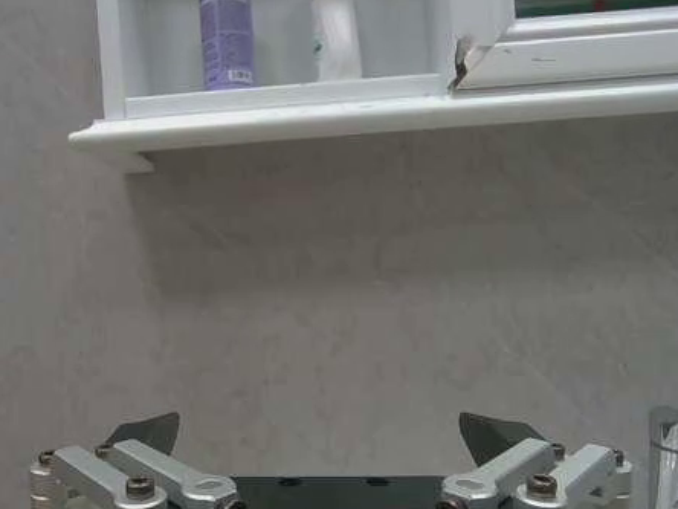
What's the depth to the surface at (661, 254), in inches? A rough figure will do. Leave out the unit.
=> 23
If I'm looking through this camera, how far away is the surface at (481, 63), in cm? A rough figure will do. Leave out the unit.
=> 47
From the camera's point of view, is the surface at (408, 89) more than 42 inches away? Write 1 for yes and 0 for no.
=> 0
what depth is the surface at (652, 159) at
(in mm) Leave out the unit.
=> 591
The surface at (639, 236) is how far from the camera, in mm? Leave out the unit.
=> 589
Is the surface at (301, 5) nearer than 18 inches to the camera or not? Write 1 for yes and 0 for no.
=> 0
